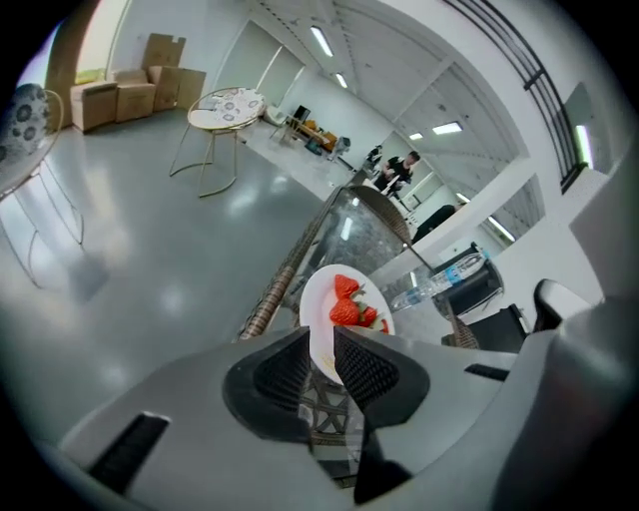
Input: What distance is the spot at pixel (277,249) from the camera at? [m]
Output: 0.98 m.
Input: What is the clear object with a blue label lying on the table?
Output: A plastic bottle
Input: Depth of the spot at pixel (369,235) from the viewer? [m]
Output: 0.36 m.
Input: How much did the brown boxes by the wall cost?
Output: The photo can't show what the boxes cost.
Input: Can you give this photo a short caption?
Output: Gripper over strawberries on a plate
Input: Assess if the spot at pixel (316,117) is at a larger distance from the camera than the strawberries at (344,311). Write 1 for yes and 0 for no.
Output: 1
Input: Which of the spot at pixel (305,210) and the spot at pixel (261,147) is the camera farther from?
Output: The spot at pixel (261,147).
